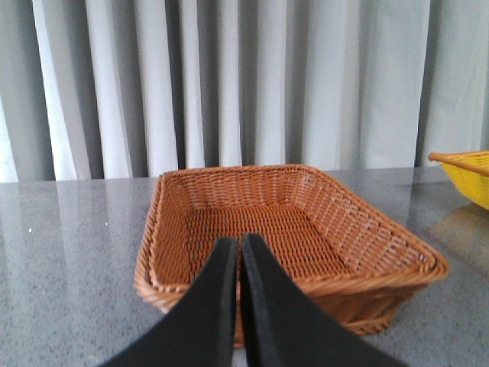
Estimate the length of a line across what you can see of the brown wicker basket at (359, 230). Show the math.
Actual span: about 25.4 cm
Edge pixels: (145, 228), (446, 262)
Apparent span = sqrt((446 - 145)^2 + (262 - 228)^2) = 303 px
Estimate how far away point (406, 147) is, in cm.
82.1
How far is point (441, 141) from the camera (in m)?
0.815
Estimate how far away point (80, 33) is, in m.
0.709
